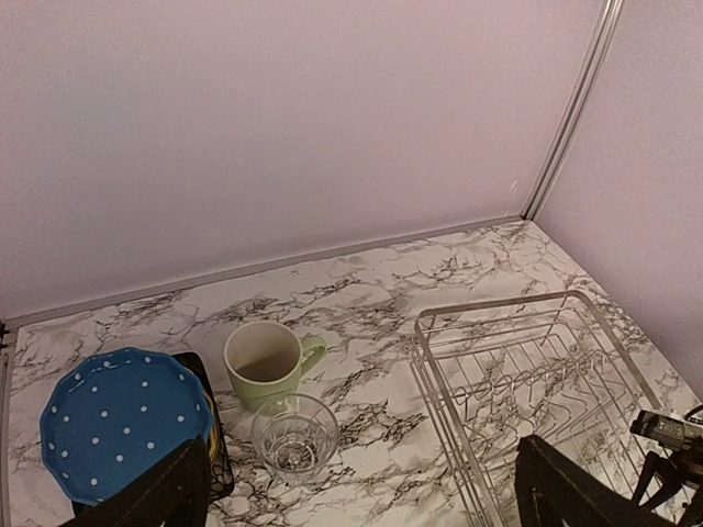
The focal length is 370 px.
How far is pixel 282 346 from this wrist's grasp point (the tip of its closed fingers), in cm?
32.0

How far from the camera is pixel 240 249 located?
1.925 ft

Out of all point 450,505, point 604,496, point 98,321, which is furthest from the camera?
point 98,321

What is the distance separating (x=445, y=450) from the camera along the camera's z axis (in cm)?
41.5

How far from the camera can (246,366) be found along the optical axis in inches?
15.93

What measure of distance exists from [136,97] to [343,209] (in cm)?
37.9

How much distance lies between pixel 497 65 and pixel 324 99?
1.078ft

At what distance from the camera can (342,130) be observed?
52.9 centimetres

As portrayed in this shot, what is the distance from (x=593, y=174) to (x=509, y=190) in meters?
0.214

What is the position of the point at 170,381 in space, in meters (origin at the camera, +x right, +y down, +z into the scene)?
(-0.211, 0.124, 0.370)

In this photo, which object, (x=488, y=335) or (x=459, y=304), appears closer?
(x=488, y=335)

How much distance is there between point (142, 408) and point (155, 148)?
1.049 feet

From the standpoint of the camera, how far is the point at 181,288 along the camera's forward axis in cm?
53.9

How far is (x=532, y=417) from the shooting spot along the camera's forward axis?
1.513 ft

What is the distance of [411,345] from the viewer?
1.745 feet

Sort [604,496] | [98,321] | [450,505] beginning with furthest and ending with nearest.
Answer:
[98,321] > [450,505] > [604,496]

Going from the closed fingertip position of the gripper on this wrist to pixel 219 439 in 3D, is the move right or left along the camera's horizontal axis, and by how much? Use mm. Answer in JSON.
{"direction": "left", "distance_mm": 151}

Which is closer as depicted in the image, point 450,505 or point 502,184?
point 450,505

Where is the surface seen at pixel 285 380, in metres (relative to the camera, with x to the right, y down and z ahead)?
(-0.072, 0.107, 0.350)

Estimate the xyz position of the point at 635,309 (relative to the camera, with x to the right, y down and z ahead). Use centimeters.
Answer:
(63.0, 8.6, 67.9)

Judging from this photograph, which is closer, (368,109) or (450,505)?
(450,505)

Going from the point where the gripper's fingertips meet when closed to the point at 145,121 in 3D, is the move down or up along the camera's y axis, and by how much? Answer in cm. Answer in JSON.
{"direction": "up", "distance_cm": 24.0}

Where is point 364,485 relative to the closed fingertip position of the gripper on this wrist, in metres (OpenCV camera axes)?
(0.006, 0.188, 0.277)

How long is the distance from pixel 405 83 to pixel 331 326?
385 millimetres

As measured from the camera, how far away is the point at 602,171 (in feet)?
2.302

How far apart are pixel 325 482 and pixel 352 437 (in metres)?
0.066

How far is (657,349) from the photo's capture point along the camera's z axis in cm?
60.1
